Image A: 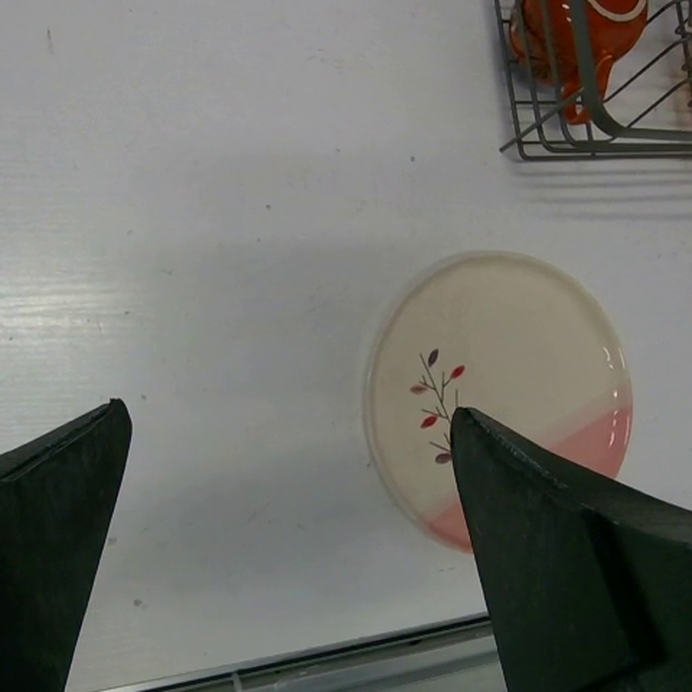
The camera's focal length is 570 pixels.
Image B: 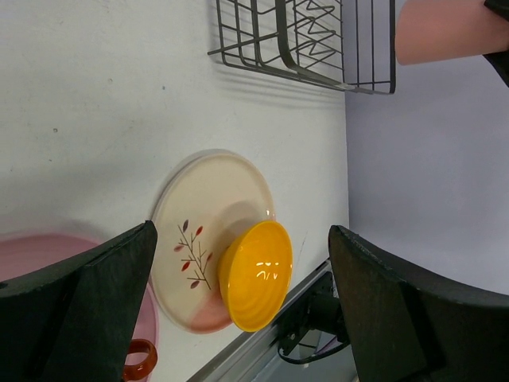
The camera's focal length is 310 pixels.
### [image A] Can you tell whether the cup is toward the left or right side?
right

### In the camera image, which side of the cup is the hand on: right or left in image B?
right

